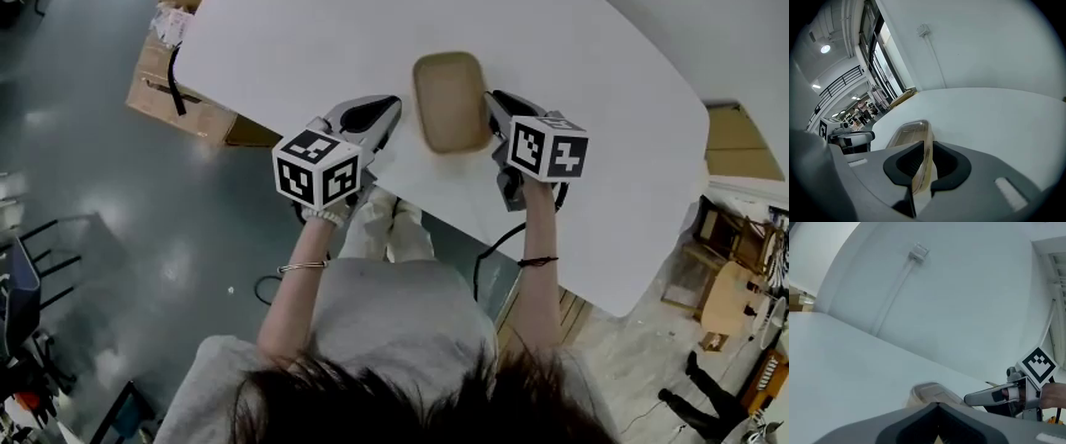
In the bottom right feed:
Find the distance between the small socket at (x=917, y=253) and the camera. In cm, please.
53.4cm
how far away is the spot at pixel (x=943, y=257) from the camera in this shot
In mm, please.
595mm
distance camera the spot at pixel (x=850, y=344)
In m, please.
0.353m
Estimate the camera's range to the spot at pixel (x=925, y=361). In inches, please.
22.5in
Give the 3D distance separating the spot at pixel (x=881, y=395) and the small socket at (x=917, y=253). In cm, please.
64.9cm
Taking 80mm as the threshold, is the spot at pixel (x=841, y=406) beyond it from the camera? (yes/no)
yes
